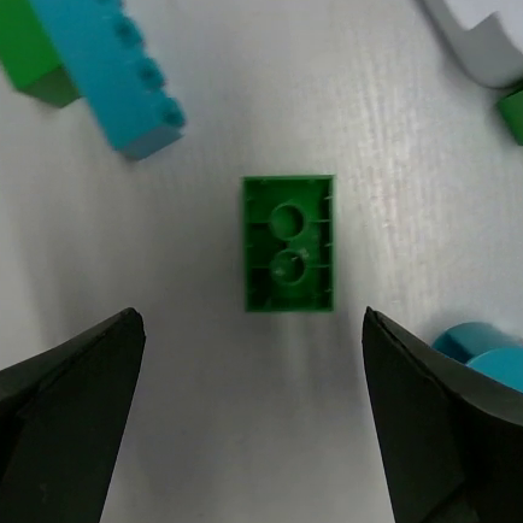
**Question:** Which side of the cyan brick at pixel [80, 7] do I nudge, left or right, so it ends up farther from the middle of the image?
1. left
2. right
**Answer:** 2

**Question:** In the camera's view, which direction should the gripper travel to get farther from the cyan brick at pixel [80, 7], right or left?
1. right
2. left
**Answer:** 1

